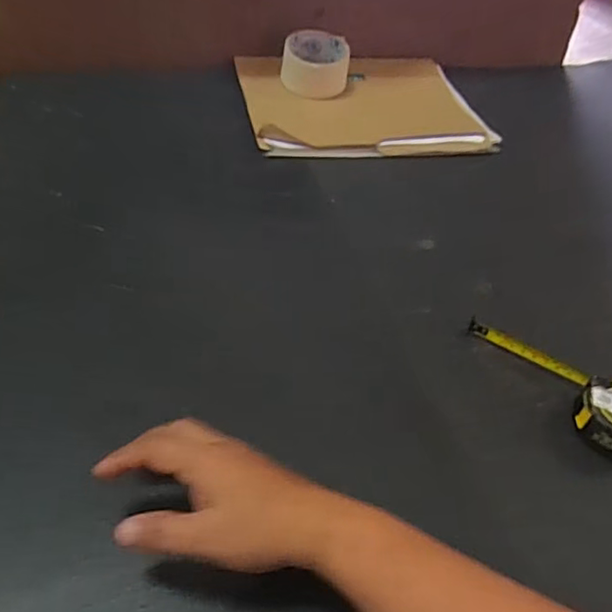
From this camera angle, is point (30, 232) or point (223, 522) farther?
point (30, 232)

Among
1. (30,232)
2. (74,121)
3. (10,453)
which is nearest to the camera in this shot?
(10,453)

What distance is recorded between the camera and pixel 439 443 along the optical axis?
441 mm

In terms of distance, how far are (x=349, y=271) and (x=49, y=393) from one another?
11.15 inches

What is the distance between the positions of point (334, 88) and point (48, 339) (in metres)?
0.506

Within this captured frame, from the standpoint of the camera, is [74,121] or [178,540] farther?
[74,121]

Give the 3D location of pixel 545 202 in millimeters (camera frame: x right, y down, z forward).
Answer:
(274, -118, 669)

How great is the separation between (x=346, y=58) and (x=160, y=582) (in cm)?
67.0

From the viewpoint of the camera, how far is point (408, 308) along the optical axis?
21.00 inches

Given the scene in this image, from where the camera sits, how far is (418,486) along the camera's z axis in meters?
0.422

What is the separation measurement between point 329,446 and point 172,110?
45.4 cm

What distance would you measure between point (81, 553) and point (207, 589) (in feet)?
0.276

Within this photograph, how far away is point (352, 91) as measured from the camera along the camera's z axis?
790 millimetres

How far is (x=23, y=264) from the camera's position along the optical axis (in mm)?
515

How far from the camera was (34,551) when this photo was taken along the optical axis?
0.362 m

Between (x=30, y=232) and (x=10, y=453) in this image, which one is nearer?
(x=10, y=453)

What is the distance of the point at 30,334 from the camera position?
0.466m

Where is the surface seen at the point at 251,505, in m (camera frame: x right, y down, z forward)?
(-0.029, 0.105, 0.309)

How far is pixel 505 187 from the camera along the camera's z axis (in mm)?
681

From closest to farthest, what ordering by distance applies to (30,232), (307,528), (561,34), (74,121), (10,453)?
(307,528) → (10,453) → (30,232) → (74,121) → (561,34)

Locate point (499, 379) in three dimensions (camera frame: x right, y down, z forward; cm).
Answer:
(15.7, 6.0, 47.7)

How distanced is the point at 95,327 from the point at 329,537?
280 millimetres

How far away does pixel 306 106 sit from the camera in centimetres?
75.4
